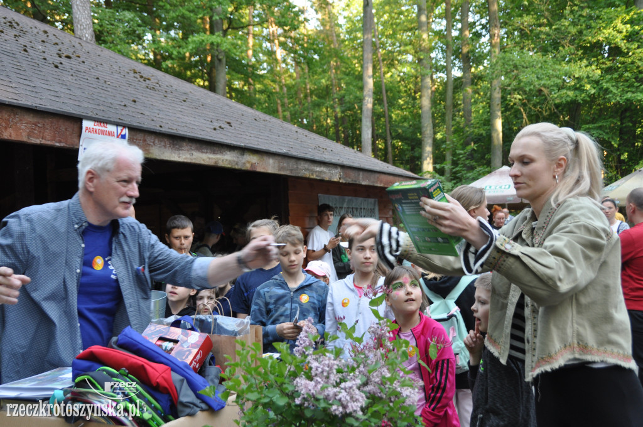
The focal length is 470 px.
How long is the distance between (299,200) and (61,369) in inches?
244

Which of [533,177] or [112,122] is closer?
[533,177]

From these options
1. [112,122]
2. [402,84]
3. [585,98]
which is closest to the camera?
[112,122]

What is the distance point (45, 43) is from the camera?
691 centimetres

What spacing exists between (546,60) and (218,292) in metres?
15.4

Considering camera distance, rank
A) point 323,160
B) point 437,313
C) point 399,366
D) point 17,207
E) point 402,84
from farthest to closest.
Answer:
point 402,84
point 323,160
point 17,207
point 437,313
point 399,366

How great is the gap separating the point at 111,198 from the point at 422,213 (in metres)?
1.53

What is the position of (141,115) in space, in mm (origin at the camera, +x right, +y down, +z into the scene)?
(-2012, -1099, 5289)

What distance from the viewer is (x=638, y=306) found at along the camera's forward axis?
4.39m

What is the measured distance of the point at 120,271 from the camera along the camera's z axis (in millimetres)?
2424

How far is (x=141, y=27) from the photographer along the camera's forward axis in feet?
49.7

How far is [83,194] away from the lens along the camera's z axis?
2398mm

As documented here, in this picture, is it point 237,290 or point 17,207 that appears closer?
point 237,290

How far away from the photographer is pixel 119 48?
43.7 feet

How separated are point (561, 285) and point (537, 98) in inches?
719

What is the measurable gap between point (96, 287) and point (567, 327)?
7.05 feet

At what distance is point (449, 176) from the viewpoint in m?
21.0

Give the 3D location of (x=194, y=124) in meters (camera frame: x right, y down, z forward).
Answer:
(-1.61, -1.13, 6.02)

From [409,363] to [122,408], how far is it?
5.91 ft

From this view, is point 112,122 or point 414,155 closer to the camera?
point 112,122

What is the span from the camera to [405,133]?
2888cm

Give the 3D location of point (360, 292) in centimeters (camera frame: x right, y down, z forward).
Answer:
(29, 59, 355)

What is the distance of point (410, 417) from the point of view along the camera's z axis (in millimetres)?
1480
